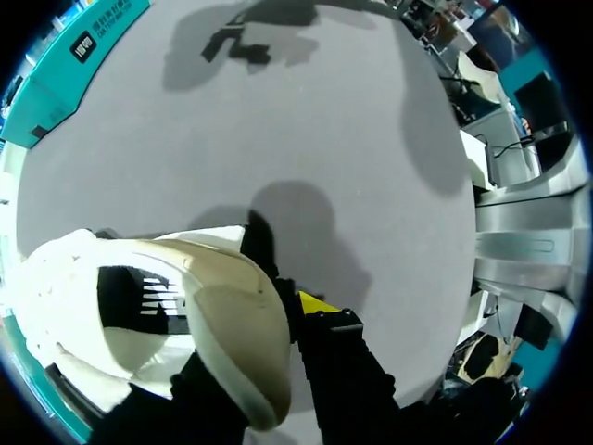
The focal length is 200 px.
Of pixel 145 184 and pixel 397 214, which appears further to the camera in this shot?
pixel 397 214

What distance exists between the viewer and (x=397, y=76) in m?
0.183

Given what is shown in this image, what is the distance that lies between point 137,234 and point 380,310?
9.58 inches

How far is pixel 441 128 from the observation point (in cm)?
18.7

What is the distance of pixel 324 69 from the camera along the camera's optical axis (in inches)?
6.69

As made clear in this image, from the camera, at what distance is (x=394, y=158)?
173mm

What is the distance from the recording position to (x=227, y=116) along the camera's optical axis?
0.156 metres

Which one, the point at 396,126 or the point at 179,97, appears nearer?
the point at 179,97

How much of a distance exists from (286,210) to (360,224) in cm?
6.7

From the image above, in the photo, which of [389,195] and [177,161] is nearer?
[177,161]

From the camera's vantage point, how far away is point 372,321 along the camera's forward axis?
0.536ft

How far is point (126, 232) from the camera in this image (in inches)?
5.51

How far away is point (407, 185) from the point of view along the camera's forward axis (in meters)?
0.174

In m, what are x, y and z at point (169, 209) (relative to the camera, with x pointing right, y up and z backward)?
(-0.104, 0.011, -0.147)

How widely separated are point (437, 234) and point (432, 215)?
0.91 inches

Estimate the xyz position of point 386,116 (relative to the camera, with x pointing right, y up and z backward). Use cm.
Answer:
(10.8, 11.7, -17.5)

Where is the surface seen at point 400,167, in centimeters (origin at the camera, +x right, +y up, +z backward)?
(11.4, 5.6, -17.4)

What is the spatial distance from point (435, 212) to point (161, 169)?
286 mm

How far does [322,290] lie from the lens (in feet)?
0.522

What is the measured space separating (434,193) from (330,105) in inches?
5.91

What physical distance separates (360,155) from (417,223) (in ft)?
0.303
